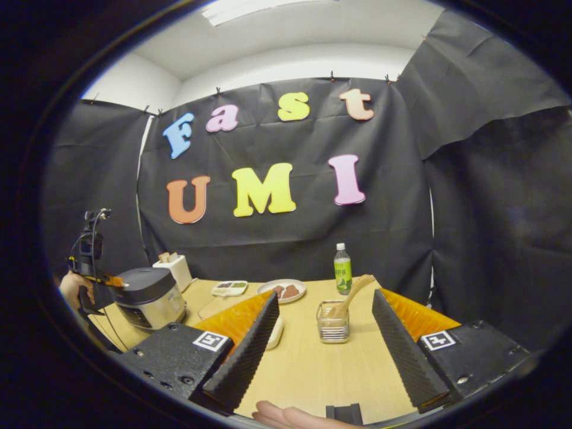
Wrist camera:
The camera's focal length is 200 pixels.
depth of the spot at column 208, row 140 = 43.1 inches
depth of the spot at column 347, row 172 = 38.1 inches
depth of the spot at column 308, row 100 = 41.5 inches
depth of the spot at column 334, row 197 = 38.5 inches
